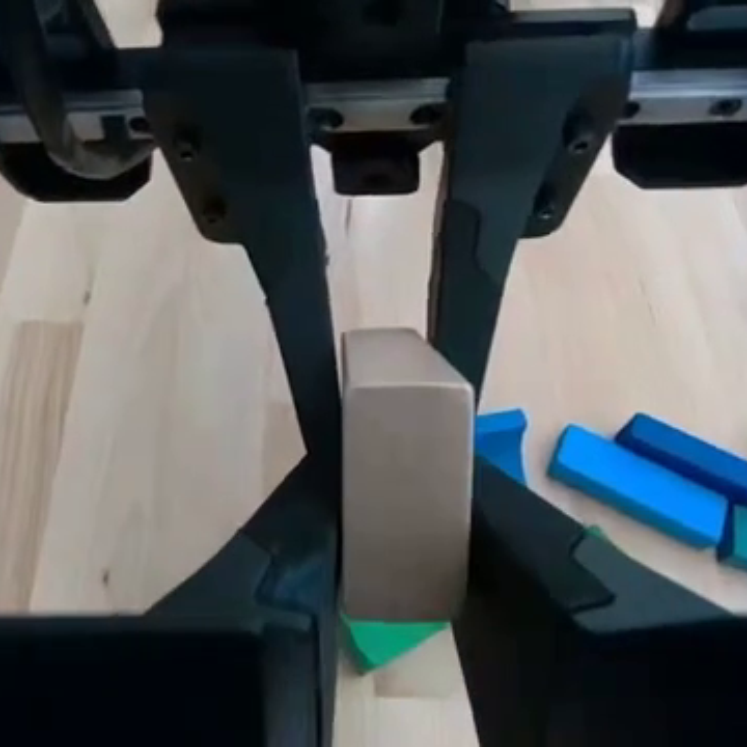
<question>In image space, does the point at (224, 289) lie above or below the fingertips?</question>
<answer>above</answer>
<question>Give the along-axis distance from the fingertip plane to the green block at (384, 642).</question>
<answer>10.9 cm</answer>
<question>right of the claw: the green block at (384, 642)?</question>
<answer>yes</answer>
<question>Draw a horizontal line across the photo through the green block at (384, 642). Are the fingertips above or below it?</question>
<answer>above</answer>
